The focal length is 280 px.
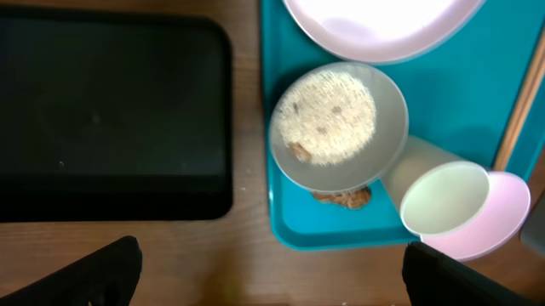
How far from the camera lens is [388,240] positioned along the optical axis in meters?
0.36

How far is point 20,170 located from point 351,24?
35.1cm

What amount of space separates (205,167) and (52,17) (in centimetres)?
17.9

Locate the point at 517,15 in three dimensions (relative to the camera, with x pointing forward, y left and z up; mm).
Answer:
(251, -223, 127)

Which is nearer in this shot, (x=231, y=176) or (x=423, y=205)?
(x=423, y=205)

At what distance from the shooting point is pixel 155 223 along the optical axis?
0.33 m

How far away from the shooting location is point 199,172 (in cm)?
29.7

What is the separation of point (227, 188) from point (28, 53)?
212 mm

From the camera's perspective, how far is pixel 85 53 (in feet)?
0.77

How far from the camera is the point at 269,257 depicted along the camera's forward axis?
366 mm

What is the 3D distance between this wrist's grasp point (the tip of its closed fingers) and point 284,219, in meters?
0.25

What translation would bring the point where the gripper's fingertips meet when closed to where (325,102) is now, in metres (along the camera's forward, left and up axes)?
(0.161, -0.049, 0.082)

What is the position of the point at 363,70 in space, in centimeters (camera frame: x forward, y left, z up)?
(23.9, -7.8, 7.2)

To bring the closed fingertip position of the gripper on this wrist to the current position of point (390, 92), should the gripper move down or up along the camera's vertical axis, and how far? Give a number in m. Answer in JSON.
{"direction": "up", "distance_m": 0.087}

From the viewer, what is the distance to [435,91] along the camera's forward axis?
27.7 cm

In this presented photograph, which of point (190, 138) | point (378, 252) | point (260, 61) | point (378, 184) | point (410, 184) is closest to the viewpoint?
point (410, 184)

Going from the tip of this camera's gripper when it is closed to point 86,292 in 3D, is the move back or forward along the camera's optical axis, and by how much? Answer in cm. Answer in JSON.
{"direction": "back", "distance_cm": 2.7}

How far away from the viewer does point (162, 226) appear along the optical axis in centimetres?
32.7

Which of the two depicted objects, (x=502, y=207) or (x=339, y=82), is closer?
(x=339, y=82)

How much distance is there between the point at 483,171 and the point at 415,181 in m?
0.06

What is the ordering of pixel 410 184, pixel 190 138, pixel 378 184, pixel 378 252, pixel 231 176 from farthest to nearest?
1. pixel 378 252
2. pixel 378 184
3. pixel 231 176
4. pixel 190 138
5. pixel 410 184

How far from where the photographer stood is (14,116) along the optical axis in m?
0.25

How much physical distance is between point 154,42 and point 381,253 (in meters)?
0.37

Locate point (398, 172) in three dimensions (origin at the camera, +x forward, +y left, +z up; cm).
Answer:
(24.6, -11.1, -1.7)

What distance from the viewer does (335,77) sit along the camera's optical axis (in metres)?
0.25

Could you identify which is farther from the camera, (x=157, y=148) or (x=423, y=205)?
(x=157, y=148)

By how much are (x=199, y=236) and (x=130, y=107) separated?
17.2 centimetres
